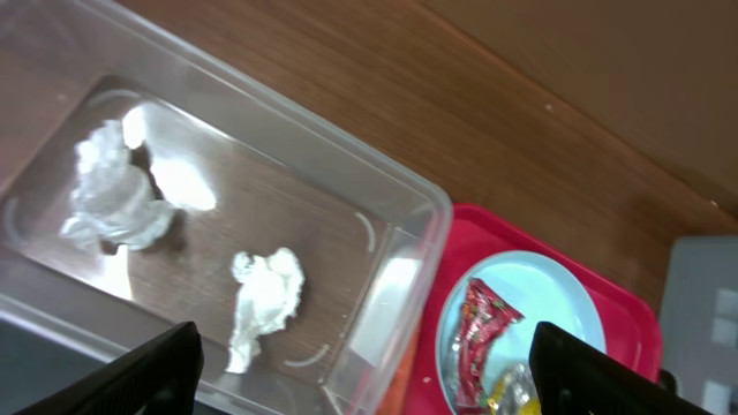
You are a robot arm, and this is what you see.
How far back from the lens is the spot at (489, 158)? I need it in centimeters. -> 40.3 cm.
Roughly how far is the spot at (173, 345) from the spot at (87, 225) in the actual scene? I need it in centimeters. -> 23.0 cm.
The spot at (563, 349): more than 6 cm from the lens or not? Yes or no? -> Yes.
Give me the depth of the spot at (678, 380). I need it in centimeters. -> 37.8 cm.
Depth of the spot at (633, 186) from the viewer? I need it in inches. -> 17.7 in.
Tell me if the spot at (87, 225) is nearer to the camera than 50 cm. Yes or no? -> Yes.
